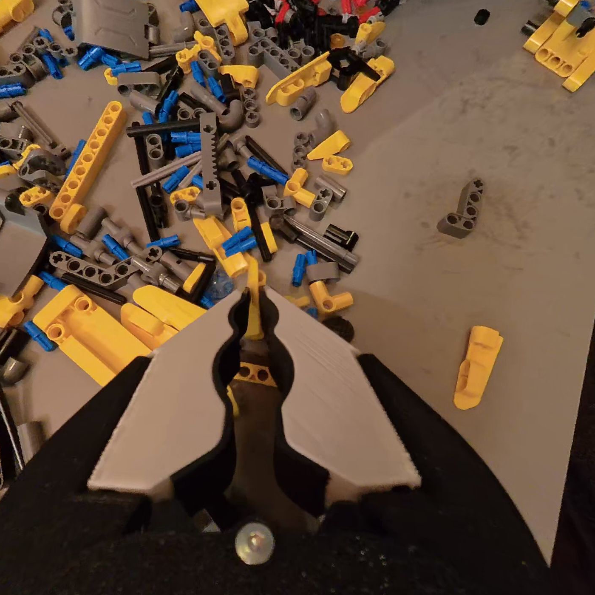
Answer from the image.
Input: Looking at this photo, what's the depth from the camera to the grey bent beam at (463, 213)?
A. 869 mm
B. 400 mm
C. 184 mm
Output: C.
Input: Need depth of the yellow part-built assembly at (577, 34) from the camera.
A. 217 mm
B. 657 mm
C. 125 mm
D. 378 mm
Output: A.
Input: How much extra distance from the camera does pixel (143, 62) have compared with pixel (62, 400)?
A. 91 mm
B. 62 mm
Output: B.
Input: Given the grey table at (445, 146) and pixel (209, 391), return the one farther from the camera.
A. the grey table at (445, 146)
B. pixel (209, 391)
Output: A.
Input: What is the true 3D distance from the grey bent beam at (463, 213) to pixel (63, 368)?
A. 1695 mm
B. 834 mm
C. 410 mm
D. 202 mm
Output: D.
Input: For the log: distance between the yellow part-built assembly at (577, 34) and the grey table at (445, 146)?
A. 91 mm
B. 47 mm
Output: A.
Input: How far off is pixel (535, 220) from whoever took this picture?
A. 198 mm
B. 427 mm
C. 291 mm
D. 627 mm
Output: A.
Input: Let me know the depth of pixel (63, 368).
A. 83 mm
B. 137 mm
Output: B.
